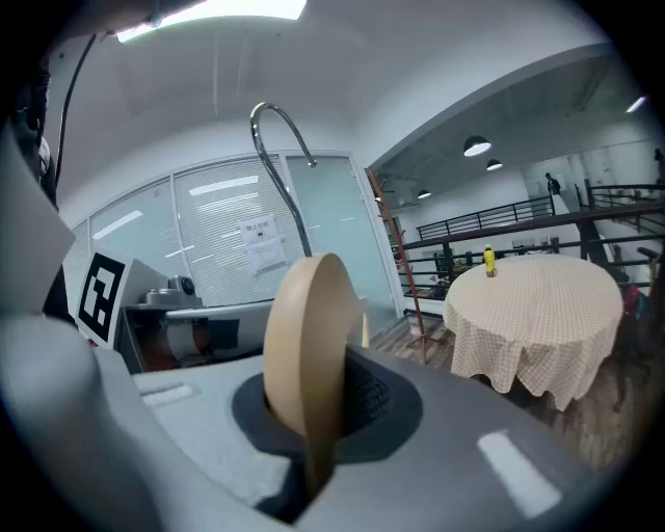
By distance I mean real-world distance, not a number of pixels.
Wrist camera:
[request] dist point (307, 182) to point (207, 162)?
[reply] approximately 1.11 m
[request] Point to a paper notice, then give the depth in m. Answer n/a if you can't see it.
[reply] (263, 246), 1.41 m
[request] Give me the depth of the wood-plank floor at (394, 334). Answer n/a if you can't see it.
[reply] approximately 1.92 m
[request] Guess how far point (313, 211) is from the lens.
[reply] approximately 1.71 m
